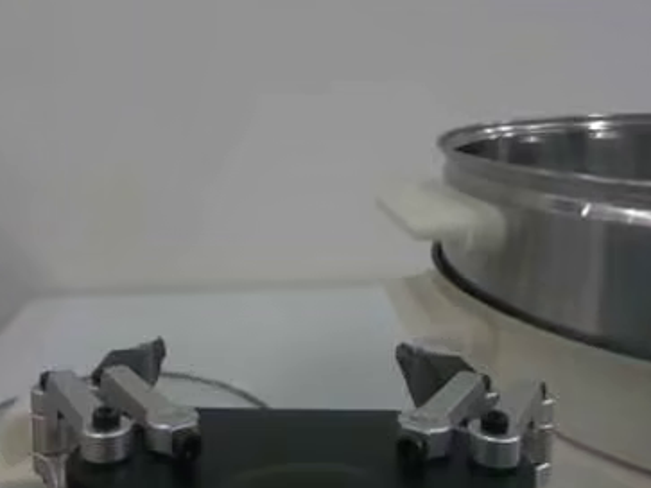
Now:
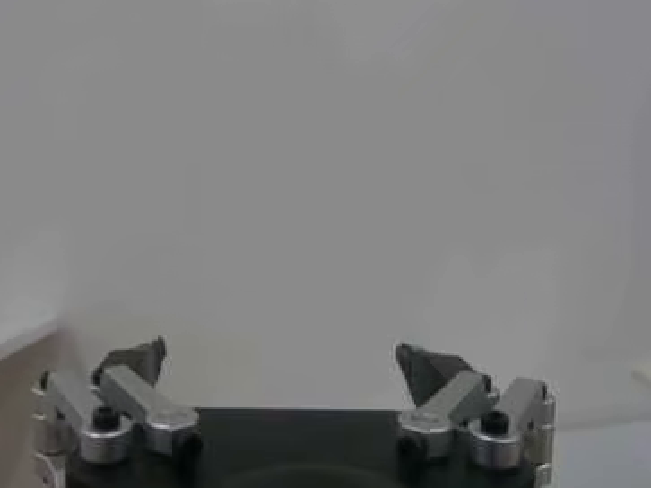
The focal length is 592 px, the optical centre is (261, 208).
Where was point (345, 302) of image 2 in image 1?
[180, 153]
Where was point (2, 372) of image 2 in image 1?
out of view
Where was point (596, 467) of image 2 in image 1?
[371, 312]
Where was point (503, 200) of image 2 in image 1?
[337, 74]
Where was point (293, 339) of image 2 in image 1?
[127, 184]
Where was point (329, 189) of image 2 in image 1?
[177, 40]
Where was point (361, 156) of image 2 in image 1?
[212, 12]
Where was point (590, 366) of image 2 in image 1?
[388, 234]
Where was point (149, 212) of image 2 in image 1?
out of view
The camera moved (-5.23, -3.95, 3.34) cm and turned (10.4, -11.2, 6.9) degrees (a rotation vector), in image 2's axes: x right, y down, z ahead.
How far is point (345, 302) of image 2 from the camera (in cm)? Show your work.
Same point in image 1: (180, 153)
Lens distortion: small
Without the rotation = (180, 153) rotated by (-10.4, 11.2, -6.9) degrees = (297, 264)
Disparity in x = 297 - 345 = -48 px
Pixels from centre = 297 - 261 = 36 px
Depth = (focal length * move right - pixels from centre * move ahead) / disparity = (592 * (-5.23) - 36 * 3.34) / (-48) = (-3096.16 - 120.24) / (-48) = -3216.4 / (-48) = 67.0 cm
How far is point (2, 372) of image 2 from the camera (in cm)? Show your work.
Same point in image 1: out of view, so can't triangulate
Depth by eye ~ 76.9 cm
